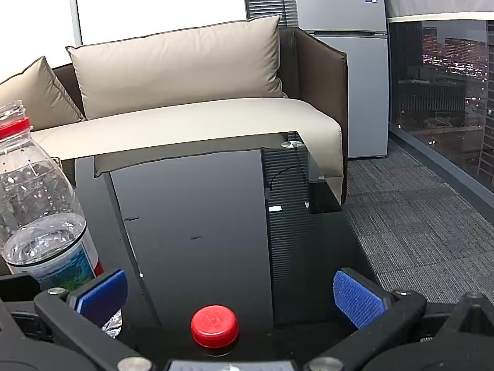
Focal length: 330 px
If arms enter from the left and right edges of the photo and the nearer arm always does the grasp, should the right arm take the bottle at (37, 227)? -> No.
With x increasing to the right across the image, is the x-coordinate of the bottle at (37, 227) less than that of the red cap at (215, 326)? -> Yes.
